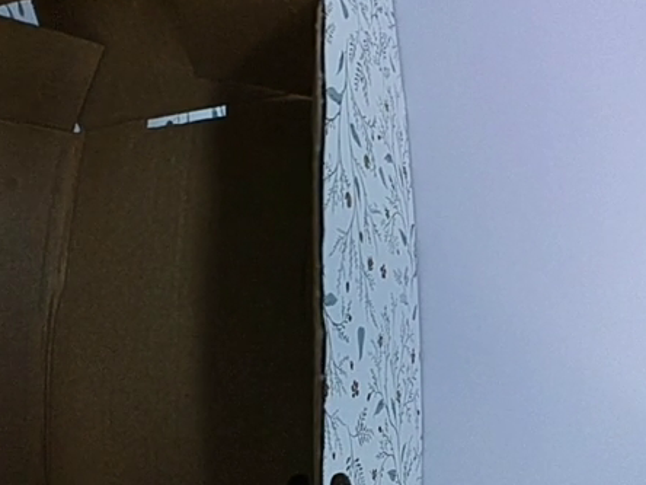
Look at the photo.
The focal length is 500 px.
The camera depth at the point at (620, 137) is 22.0 inches.
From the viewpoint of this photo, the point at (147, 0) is 5.1 inches away.
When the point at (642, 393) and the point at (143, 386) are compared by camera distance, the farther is the point at (642, 393).
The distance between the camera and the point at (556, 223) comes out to 23.2 inches.
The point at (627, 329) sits 21.1 inches from the camera.
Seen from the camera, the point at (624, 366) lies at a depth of 20.9 inches.
